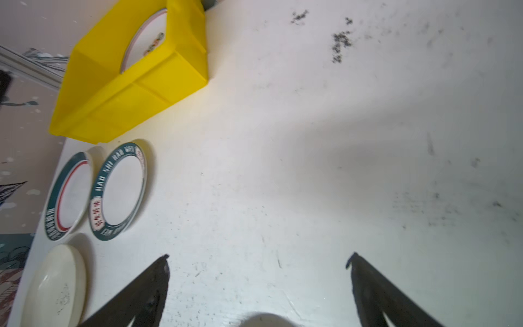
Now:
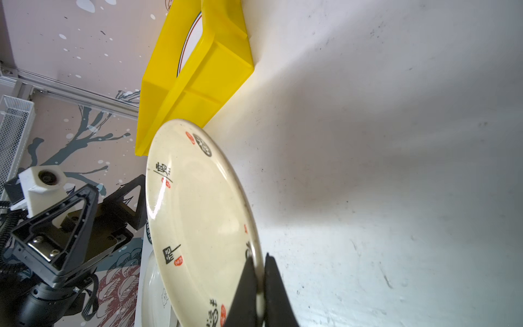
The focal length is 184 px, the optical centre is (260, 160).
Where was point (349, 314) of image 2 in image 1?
[251, 290]
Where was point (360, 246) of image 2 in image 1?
[266, 240]
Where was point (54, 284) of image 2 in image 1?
out of view
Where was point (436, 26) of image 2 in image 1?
[328, 102]
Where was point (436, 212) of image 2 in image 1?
[311, 218]
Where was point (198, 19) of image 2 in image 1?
[159, 15]
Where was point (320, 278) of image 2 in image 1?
[235, 265]
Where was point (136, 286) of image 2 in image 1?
[12, 295]
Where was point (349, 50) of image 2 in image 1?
[281, 96]
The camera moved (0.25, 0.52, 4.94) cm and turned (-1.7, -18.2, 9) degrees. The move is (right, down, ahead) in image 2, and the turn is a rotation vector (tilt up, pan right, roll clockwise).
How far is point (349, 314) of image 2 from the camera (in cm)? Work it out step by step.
Same point in image 1: (251, 290)
Lens distortion: small, but non-square pixels can throw off triangulation
Depth: about 15.9 cm
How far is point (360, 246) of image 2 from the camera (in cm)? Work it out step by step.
Same point in image 1: (266, 240)
Lens distortion: small, but non-square pixels can throw off triangulation
Depth: about 16.1 cm
